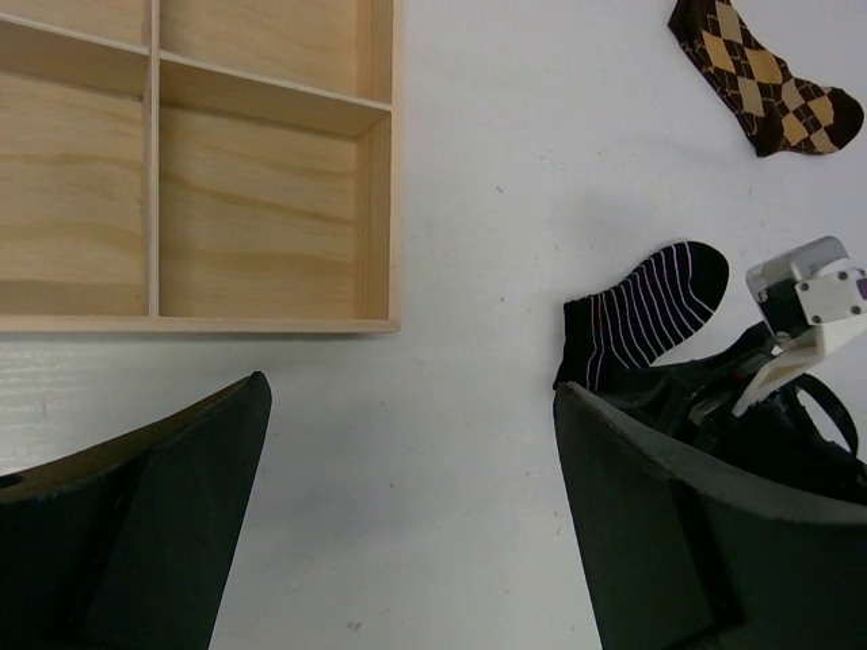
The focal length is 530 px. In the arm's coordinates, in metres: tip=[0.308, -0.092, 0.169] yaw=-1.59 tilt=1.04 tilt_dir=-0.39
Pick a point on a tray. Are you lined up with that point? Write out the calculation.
Tray: pixel (379, 203)
Spot straight below the gripper: (268, 371)
Error right in the image ≈ 0.045 m
Error up in the image ≈ 0.089 m
Image right, in the arm's axes = (cos(yaw), sin(yaw)) = (cos(-1.59), sin(-1.59)) = (-0.019, -1.000)
Image up, in the arm's axes = (-sin(yaw), cos(yaw)) = (1.000, -0.019)
Move = error right * image right + error up * image up = 0.045 * (-0.019, -1.000) + 0.089 * (1.000, -0.019) = (0.088, -0.047) m
Goal = tip + move = (0.308, -0.092) + (0.088, -0.047) = (0.396, -0.139) m
Distance to move = sqrt(0.088^2 + (-0.047)^2) = 0.100 m
Lined up (within 0.02 m)? 0.100 >= 0.02, so no
